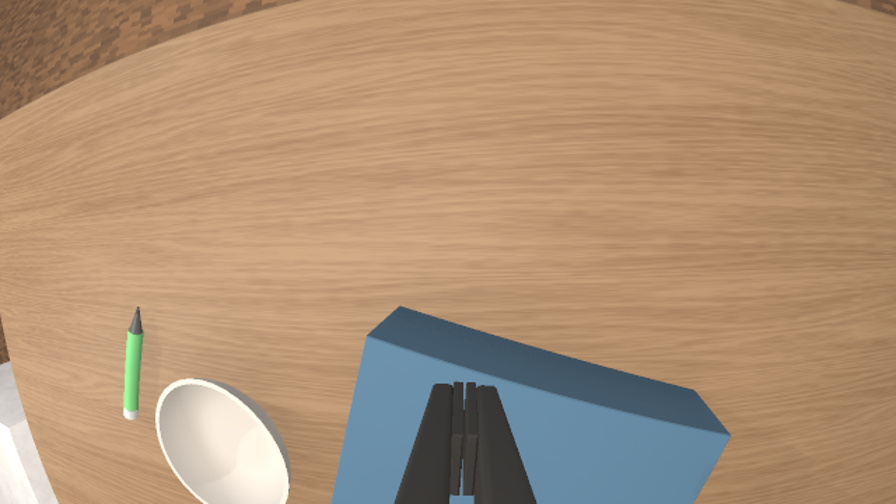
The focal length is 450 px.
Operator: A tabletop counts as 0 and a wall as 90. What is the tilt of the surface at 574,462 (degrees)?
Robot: 0
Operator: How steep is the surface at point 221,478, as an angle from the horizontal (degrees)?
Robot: 45
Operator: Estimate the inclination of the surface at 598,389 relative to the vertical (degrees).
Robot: 0
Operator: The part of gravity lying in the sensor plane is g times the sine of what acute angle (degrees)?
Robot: 12
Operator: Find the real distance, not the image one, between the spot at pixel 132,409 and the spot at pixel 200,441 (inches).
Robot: 2.5
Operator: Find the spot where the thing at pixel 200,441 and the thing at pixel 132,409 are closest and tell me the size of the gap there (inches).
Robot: 1.7
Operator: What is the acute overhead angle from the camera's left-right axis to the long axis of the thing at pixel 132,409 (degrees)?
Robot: 69
